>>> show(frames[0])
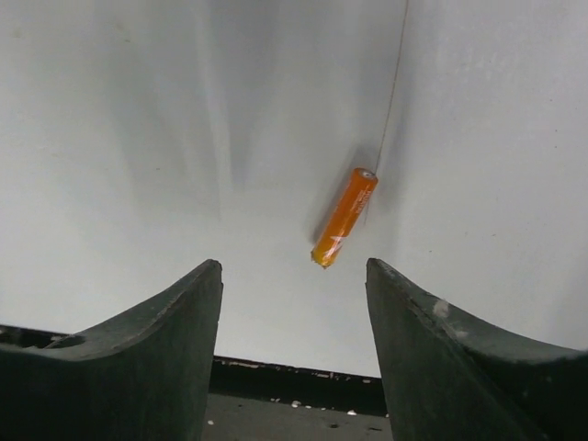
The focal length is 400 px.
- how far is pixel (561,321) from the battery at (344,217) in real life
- Around 11.2 cm.
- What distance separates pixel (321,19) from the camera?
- Looks like 12.7 cm.
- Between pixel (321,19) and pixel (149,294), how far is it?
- I get 15.1 cm.
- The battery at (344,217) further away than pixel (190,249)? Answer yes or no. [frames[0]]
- no
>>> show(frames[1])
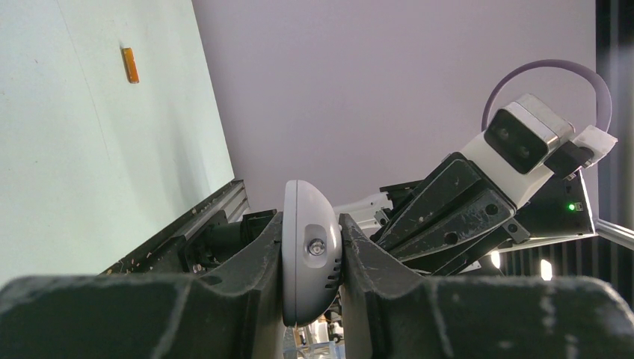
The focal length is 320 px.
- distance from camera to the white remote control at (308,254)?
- Somewhere near 10.1 cm.
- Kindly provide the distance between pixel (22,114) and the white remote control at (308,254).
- I'd say 28.0 cm.
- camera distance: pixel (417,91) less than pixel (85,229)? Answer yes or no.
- no
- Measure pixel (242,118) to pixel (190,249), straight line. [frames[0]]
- About 6.9 cm apart.
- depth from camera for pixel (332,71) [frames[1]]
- I'd estimate 77.4 cm.
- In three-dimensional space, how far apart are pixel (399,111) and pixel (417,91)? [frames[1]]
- Just about 6.4 cm.
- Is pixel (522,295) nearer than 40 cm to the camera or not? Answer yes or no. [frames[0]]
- yes
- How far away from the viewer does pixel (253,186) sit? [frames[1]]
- Maybe 82.4 cm.
